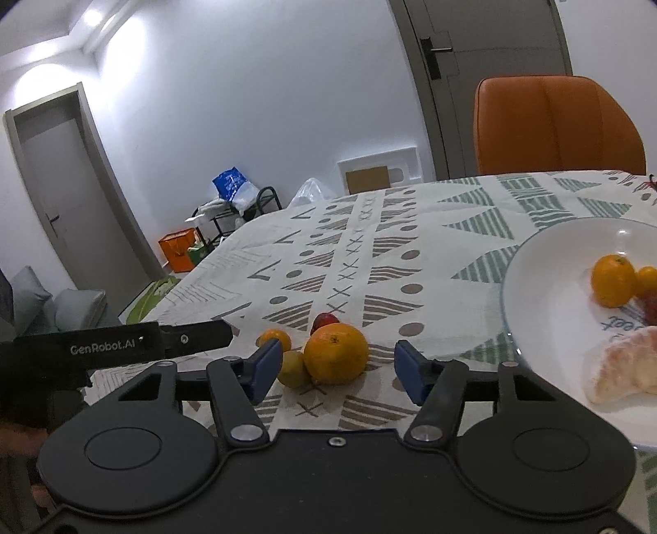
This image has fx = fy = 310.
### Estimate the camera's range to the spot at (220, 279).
387 millimeters

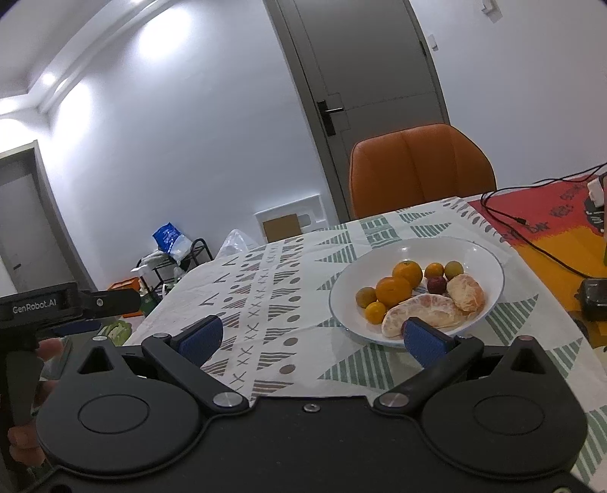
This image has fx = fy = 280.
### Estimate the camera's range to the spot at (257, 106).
1620 millimeters

